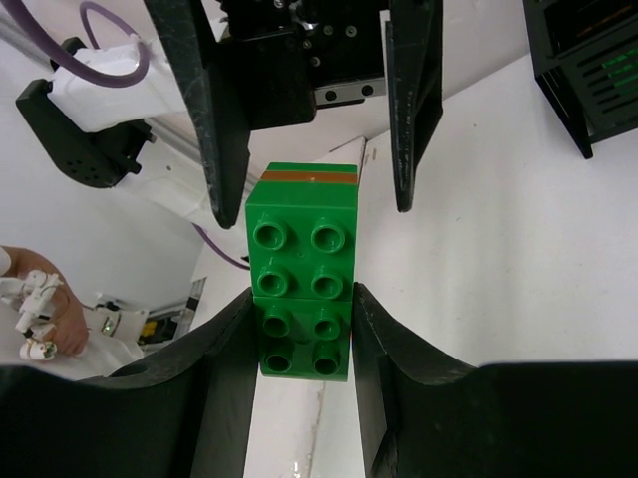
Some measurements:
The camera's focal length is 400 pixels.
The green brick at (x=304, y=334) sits 0.127 m from the camera.
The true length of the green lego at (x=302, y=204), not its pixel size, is 0.073 m.
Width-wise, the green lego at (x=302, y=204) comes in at 0.030 m.
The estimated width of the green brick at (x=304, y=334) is 0.029 m.
